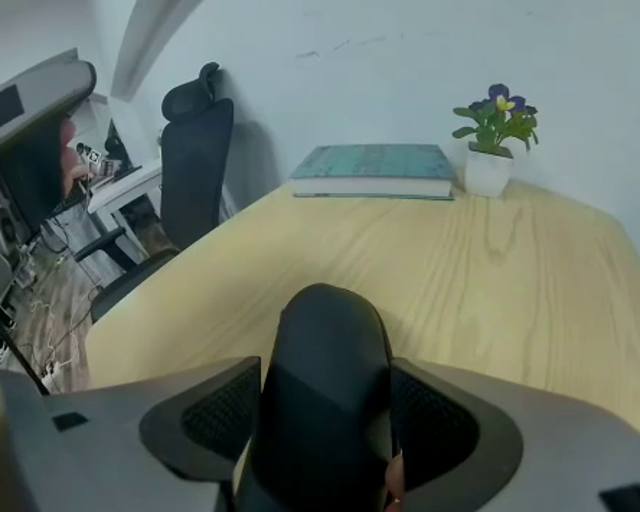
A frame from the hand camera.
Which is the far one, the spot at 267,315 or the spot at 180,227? spot at 180,227
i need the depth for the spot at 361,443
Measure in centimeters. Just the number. 8.3
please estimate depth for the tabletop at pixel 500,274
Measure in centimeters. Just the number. 17.2
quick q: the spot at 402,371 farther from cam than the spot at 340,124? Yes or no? no
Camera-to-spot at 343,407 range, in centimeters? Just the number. 9.2
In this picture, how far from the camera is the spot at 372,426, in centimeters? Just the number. 9.0
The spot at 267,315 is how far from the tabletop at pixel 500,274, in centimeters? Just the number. 22.4
